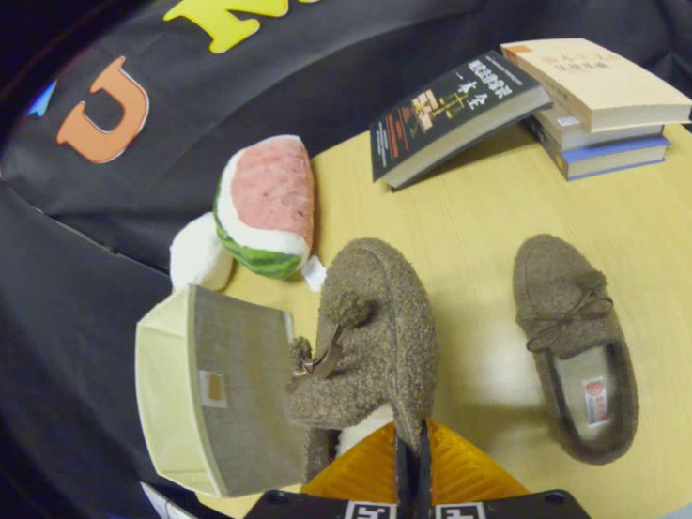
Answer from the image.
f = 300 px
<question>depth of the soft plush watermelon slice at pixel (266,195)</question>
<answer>It's 413 mm away.</answer>
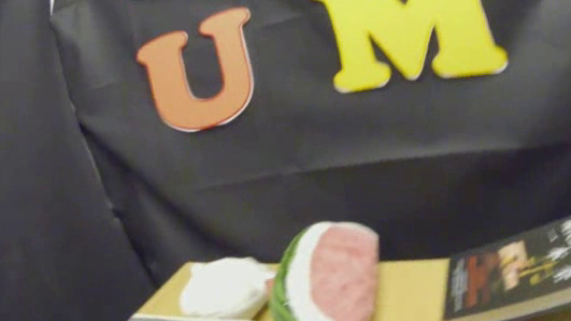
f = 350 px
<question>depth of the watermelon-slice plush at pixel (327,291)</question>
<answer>It's 412 mm away.</answer>
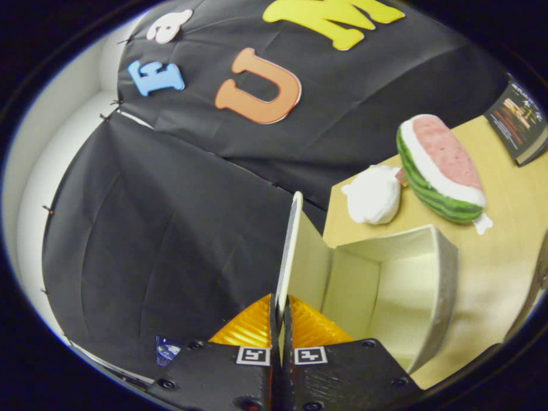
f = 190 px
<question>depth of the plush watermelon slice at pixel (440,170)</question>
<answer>It's 233 mm away.</answer>
